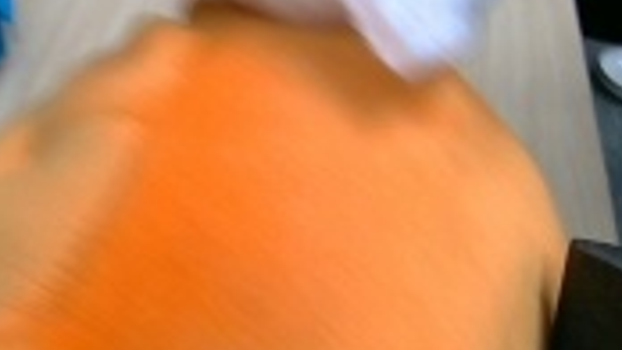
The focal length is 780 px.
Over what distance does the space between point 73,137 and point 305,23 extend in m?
0.037

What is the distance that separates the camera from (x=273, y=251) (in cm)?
9.1

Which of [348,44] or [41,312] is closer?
[41,312]

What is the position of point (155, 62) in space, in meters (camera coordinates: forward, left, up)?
(0.105, 0.021, 0.015)

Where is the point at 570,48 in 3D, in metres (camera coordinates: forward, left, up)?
(0.390, -0.116, 0.057)

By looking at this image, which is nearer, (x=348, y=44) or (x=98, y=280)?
(x=98, y=280)

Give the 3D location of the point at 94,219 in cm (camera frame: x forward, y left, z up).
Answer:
(8.7, 2.5, -0.5)

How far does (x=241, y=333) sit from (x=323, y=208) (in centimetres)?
2.0

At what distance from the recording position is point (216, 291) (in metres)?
0.086

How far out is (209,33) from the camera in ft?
0.359

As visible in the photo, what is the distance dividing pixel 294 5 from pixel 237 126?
2.2 centimetres

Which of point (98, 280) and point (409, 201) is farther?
point (409, 201)

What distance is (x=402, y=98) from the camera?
0.115 m

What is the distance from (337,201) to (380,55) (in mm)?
22

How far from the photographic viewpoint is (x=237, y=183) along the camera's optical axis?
94mm

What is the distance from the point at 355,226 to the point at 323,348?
17mm

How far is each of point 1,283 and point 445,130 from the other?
6.6 centimetres

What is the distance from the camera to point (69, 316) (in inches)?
3.08

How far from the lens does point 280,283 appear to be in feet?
0.294

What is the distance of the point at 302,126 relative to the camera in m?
0.103

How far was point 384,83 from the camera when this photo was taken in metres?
0.114
